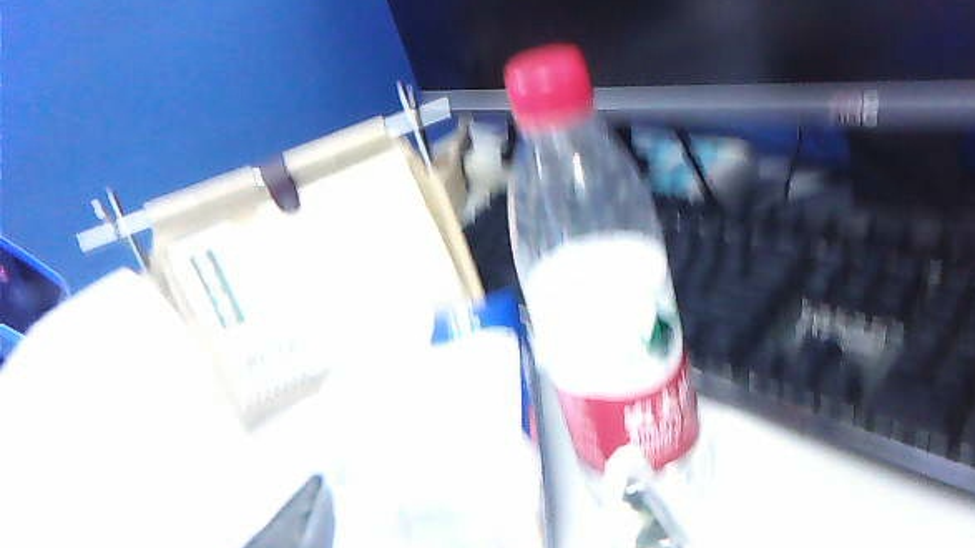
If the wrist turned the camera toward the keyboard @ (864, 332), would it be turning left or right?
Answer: right
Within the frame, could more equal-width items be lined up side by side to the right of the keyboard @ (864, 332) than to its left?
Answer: no
